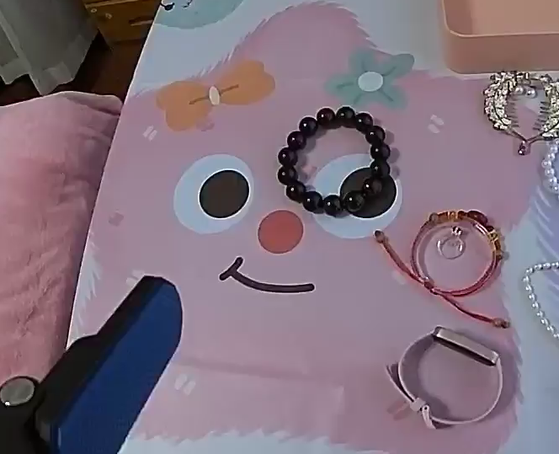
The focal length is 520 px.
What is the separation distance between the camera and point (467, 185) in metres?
0.359

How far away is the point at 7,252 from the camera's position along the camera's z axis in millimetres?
622

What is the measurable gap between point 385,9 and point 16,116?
56.5 centimetres

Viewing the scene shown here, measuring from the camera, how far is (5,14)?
3.758 ft

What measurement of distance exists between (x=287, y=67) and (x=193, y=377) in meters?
0.272

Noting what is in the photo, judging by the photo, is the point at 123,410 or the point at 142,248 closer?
the point at 123,410

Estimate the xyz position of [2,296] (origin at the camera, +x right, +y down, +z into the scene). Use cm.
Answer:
(-36.1, 10.1, 60.2)

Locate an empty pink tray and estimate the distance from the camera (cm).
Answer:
(545, 10), 40.5 cm

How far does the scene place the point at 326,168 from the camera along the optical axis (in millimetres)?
395

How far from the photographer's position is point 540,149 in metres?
0.355

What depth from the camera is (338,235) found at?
37.0 centimetres

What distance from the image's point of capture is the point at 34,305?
603 mm

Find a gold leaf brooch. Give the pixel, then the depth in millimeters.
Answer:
[528, 100], 372 millimeters

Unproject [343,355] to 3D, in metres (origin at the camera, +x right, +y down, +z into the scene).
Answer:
(0.040, 0.085, 0.335)

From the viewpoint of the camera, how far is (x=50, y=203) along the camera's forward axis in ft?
2.132

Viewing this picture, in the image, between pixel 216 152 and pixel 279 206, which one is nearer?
pixel 279 206

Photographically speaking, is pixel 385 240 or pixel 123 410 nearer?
pixel 123 410

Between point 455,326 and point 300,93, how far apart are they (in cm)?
23.0

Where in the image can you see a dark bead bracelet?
(336, 162)

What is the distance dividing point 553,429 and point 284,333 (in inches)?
7.40
